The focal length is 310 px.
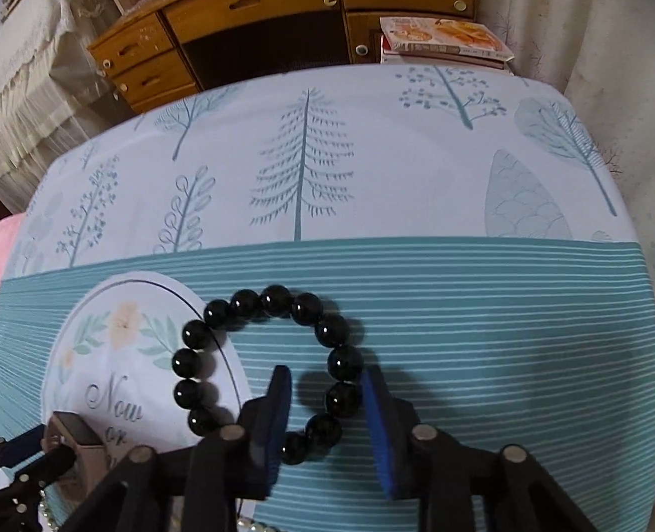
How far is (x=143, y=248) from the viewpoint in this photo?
18.4 cm

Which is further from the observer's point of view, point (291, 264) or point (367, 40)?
point (367, 40)

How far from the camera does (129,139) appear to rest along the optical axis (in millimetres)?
256

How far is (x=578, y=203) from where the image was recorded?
14.6cm

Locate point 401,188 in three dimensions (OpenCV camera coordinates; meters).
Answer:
(0.042, -0.045, 0.168)

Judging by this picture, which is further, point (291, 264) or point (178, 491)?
point (291, 264)

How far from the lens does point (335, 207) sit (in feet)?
0.554

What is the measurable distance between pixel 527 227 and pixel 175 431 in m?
0.221

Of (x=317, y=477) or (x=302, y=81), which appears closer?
(x=317, y=477)

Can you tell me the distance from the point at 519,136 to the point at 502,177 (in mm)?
52

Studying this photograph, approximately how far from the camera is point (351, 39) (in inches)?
26.39

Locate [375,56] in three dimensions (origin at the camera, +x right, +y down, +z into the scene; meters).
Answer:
(0.130, -0.588, 0.703)

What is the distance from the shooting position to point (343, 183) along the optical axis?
0.575 feet

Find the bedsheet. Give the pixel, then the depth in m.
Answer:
(376, 160), 0.179 m

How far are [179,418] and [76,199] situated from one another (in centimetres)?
26.5

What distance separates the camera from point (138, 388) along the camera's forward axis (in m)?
0.142

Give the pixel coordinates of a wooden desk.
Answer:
(275,15)

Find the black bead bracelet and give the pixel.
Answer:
(270,376)

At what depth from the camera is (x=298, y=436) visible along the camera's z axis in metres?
0.113

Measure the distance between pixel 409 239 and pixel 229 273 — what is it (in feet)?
0.319
